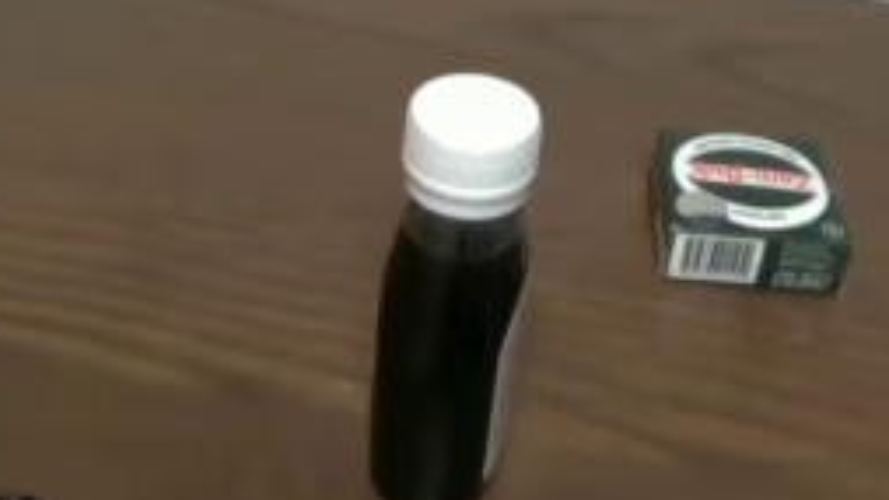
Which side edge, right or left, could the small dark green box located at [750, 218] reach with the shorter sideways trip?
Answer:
Right
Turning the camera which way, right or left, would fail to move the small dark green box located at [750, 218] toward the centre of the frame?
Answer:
Left
